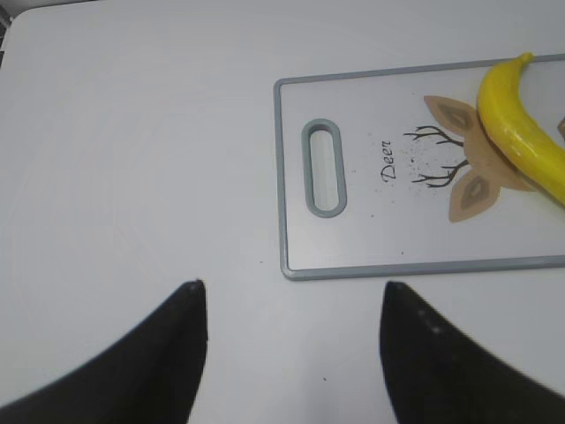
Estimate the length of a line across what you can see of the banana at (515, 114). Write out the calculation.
True size ≈ 12.7 cm
Edge pixels: (499, 64), (538, 184)
Apparent size = √((538 - 499)² + (184 - 64)²) = 126 px
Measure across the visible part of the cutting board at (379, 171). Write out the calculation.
True size ≈ 22.5 cm
Edge pixels: (278, 177), (510, 164)
Apparent size = √((510 - 278)² + (177 - 164)²) = 232 px
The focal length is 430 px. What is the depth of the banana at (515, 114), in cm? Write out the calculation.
Depth = focal length · true size / apparent size = 430 · 12.7 / 126 = 43.3 cm
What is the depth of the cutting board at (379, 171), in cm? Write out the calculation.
Depth = focal length · true size / apparent size = 430 · 22.5 / 232 = 41.7 cm
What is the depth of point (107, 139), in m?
0.481
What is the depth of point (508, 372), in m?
0.077
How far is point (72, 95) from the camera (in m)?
0.507
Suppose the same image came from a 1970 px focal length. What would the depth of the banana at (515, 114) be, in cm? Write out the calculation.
Depth = focal length · true size / apparent size = 1970 · 12.7 / 126 = 198.6 cm
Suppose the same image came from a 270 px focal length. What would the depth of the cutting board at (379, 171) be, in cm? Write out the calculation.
Depth = focal length · true size / apparent size = 270 · 22.5 / 232 = 26.2 cm
